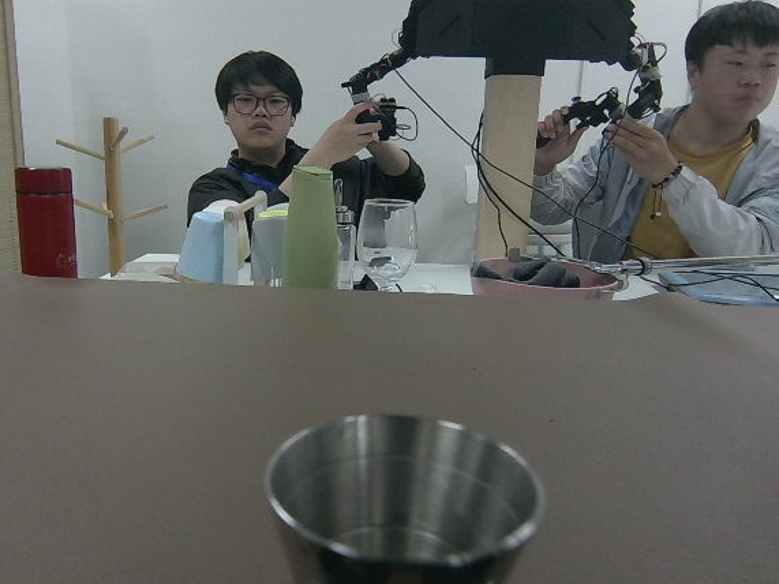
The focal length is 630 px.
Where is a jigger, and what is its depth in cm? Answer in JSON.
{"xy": [392, 505], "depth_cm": 25.0}
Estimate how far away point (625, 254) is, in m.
1.662
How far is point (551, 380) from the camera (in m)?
0.471
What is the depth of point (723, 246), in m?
1.356
